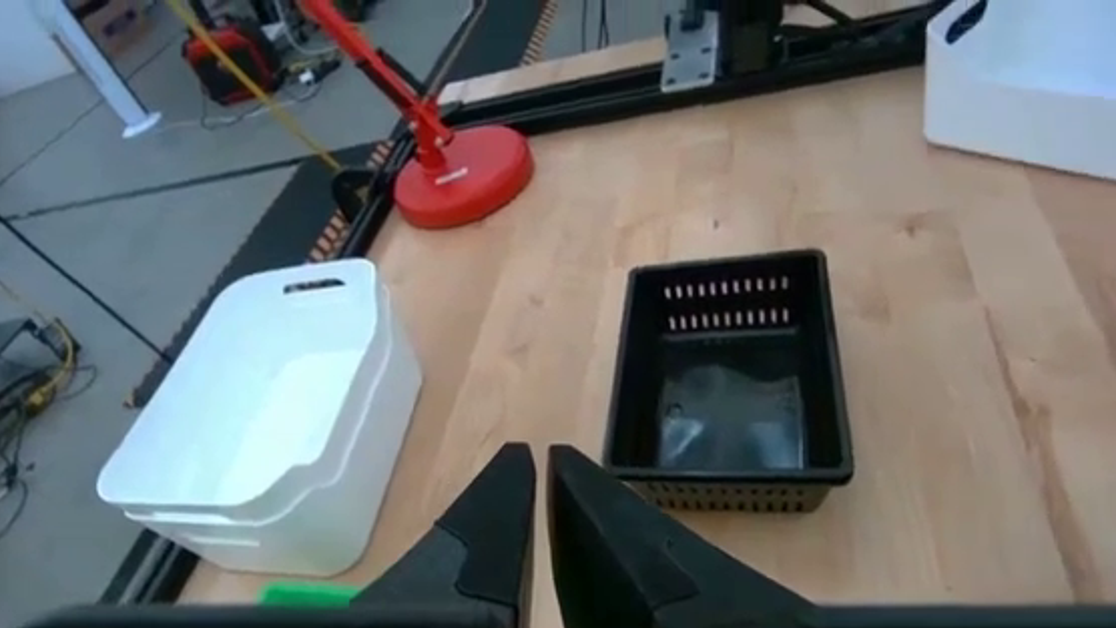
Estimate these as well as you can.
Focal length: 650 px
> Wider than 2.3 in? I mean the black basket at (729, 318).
Yep.
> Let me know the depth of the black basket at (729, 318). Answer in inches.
16.5 in.
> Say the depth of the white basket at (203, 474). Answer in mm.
450 mm.
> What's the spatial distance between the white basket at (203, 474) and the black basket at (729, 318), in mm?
369 mm.
